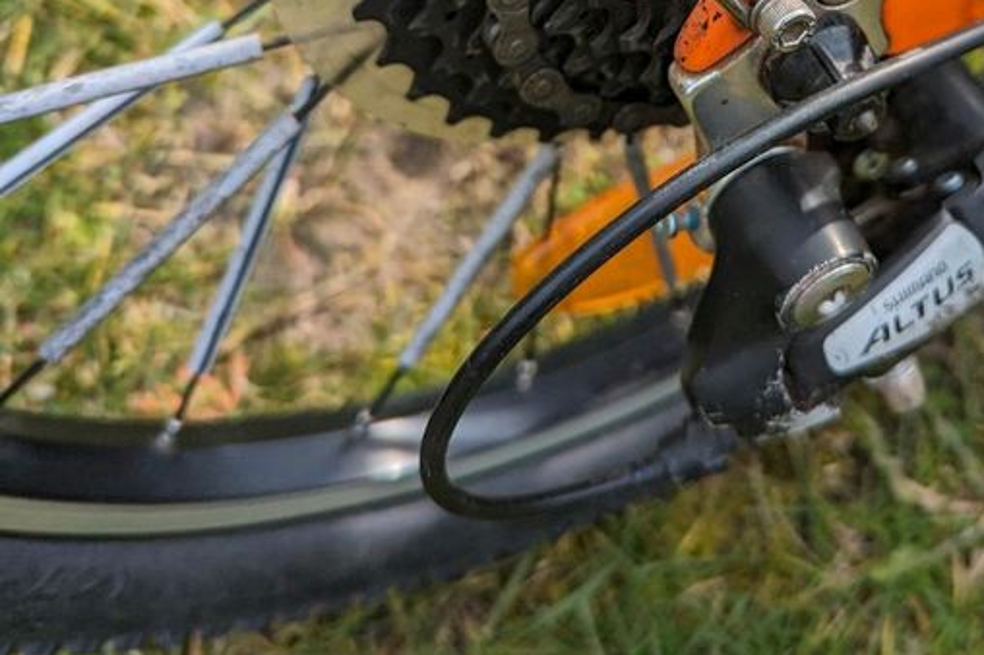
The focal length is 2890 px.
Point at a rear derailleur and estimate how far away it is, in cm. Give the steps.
Position in the image: (847, 225)
Edges: (723, 423), (955, 62)
Apparent span = √((955 − 723)² + (423 − 62)²) = 429 px
Physical span ≈ 9.7 cm
Depth = focal length × physical span / apparent span = 2890 × 9.7 / 429 = 65.3 cm
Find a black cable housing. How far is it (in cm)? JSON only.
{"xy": [651, 218], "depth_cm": 61.8}
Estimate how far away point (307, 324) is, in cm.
81.3
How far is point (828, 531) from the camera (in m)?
0.77
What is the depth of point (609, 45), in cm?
66.5
